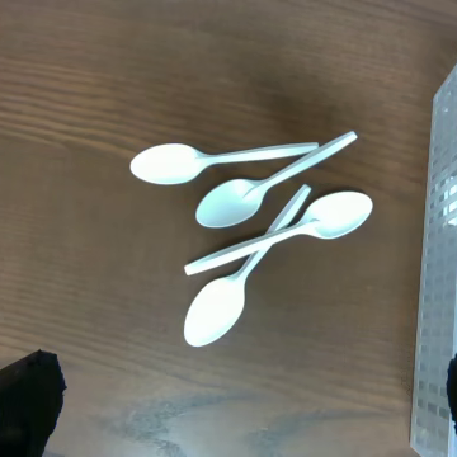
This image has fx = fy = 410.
[request] What's the along-axis gap between the gripper tips and the spoon at <231, 202>?
[reply] 0.258 meters.
[request] Operator check: the spoon at <231, 202> left or right of TCP?
[reply] Left.
